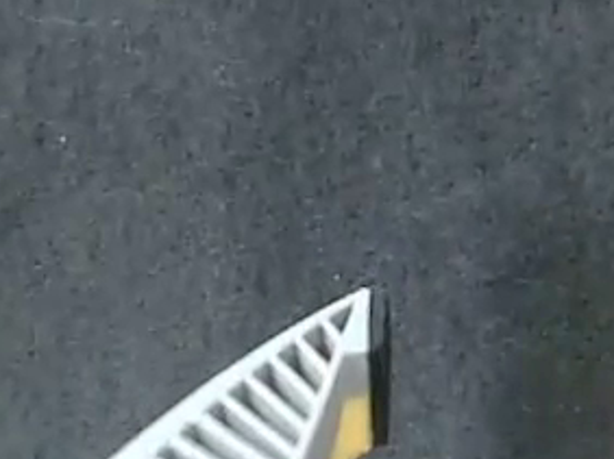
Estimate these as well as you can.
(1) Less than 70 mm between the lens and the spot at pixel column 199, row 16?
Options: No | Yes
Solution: No
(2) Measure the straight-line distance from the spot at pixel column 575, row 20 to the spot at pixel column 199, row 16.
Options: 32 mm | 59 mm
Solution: 59 mm
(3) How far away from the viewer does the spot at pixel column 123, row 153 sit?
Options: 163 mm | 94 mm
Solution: 163 mm
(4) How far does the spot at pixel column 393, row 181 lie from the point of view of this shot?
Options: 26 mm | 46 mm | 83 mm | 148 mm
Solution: 148 mm
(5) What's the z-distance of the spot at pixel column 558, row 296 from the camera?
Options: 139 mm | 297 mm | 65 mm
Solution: 139 mm
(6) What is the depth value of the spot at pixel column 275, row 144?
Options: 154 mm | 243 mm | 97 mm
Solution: 154 mm
